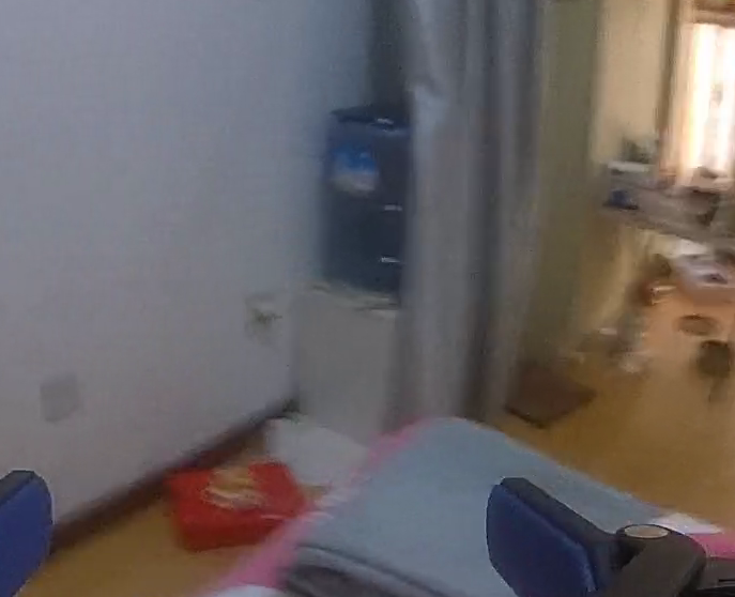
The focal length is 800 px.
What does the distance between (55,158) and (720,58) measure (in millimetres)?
2584

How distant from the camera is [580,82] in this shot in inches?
72.30

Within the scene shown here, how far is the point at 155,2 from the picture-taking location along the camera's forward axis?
1.252 metres

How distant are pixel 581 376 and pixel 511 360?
40.1cm

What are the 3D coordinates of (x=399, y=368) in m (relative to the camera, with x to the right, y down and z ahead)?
(0.069, 0.149, 1.702)

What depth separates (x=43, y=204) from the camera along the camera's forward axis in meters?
1.185

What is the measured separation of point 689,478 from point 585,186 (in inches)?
29.45

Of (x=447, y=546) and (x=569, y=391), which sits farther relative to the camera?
(x=569, y=391)

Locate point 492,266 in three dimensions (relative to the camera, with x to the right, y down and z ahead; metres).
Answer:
(0.269, -0.067, 1.695)

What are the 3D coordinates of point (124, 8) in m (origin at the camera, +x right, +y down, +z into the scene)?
(-0.390, -0.480, 1.206)

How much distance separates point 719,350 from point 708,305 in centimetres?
43.6

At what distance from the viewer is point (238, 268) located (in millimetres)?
1579

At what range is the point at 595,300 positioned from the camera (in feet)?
7.167

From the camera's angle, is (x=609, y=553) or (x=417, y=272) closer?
(x=609, y=553)

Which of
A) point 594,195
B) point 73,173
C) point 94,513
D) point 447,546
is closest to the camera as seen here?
point 447,546

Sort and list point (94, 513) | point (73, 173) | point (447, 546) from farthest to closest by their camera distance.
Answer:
point (94, 513) → point (73, 173) → point (447, 546)

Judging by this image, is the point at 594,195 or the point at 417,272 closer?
the point at 417,272

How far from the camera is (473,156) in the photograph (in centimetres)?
159.4

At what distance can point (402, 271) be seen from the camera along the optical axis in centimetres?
162.2

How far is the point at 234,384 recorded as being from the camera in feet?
5.457

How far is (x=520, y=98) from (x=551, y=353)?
75.4 cm

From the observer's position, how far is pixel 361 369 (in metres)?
1.731

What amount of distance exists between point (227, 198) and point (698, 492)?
1.210 m
